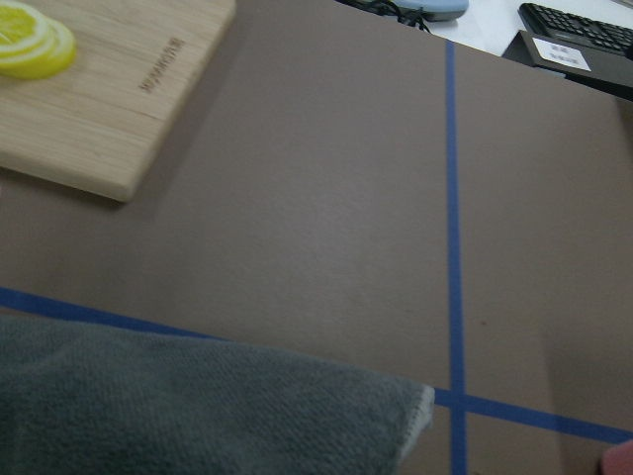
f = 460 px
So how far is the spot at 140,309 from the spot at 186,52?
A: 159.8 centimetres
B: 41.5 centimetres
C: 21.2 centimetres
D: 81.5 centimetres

C

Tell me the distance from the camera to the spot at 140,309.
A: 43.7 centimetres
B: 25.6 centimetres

B

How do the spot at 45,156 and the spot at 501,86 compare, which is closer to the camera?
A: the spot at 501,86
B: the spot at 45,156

B

